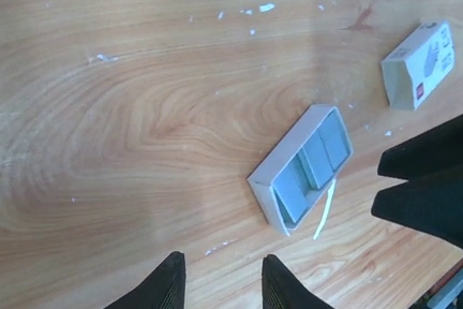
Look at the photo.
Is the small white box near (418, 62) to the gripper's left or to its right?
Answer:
Right.
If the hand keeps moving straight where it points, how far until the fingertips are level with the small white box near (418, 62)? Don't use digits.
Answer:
Fifteen centimetres.
